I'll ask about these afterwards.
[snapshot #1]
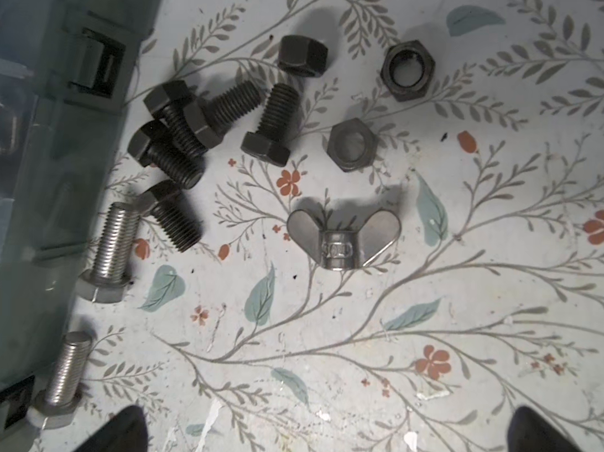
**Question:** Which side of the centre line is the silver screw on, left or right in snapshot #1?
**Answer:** Left

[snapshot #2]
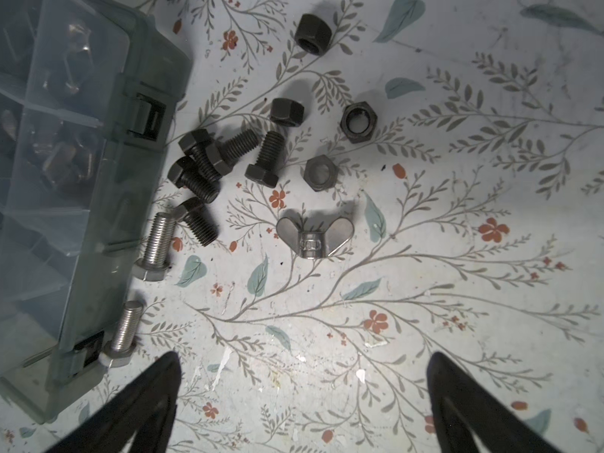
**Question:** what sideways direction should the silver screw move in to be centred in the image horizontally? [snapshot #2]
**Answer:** Right

